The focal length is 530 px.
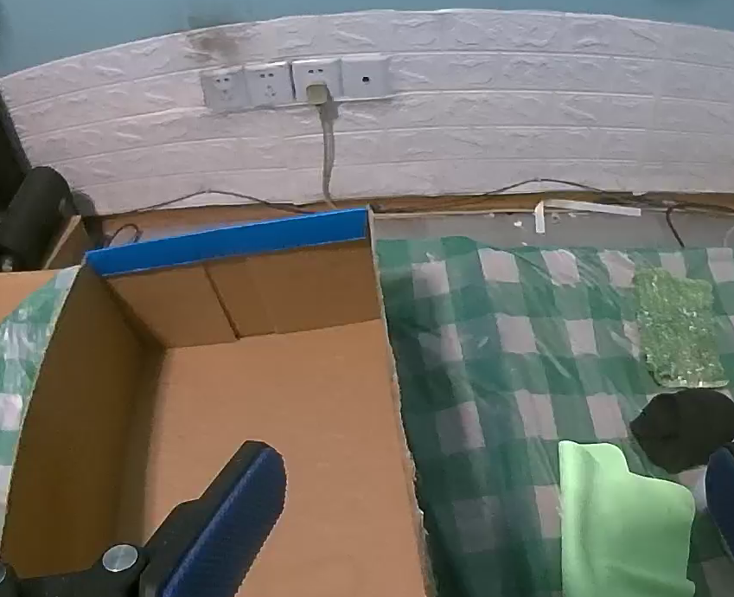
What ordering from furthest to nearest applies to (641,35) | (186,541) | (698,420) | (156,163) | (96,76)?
(156,163) > (96,76) > (641,35) > (698,420) > (186,541)

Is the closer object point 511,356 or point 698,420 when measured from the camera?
point 698,420

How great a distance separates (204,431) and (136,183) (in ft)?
2.77

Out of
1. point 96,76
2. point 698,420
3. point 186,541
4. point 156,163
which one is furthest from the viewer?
point 156,163

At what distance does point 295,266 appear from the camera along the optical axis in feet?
1.24

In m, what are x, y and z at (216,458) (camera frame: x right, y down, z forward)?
(-0.113, 0.113, 0.363)

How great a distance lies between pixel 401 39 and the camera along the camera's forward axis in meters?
0.79

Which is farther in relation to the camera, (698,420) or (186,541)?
(698,420)

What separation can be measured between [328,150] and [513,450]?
76.7 cm

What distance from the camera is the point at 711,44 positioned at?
27.72 inches

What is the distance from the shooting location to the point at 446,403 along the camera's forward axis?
360mm

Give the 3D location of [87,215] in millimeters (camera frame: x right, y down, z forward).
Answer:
(-671, -185, 1121)

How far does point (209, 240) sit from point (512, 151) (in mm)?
730

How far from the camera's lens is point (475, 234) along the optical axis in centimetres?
99.5

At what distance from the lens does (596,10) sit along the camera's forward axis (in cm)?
70.8

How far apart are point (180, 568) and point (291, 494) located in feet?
0.93

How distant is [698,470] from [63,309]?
456 mm

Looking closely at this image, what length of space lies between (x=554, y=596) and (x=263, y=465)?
9.49 inches

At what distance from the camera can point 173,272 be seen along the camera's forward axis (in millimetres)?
378

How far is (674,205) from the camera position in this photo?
98.2cm

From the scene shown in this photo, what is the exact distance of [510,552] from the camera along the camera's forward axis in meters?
0.28

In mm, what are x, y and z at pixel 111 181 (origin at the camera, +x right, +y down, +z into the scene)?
(-569, -244, 1046)
